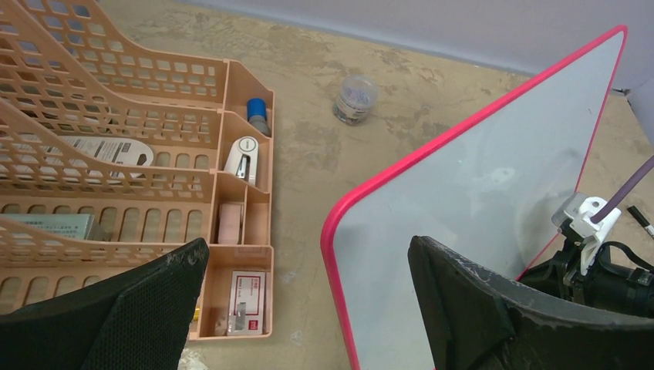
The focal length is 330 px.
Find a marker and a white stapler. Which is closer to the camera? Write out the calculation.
Marker: pixel (632, 210), depth ≈ 60.3 cm
White stapler: pixel (244, 153), depth ≈ 40.7 cm
Comparison: 40.7 < 60.3
Closer: white stapler
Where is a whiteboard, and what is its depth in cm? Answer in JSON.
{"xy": [473, 193], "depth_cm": 26.0}
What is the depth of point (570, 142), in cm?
37.7
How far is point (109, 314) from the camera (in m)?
0.079
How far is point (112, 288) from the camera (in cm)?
8.6
